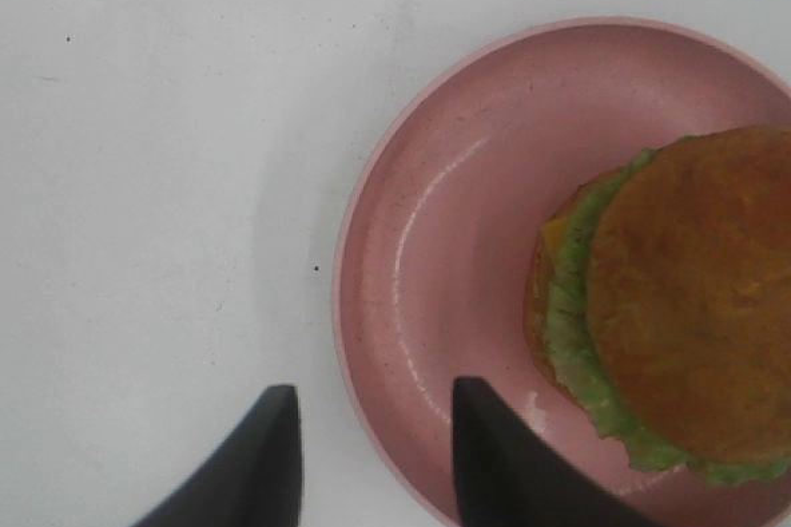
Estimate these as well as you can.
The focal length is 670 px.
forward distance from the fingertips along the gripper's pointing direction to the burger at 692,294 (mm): 68
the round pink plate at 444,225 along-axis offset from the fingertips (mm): 152
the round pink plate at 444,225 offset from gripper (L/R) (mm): right by 35
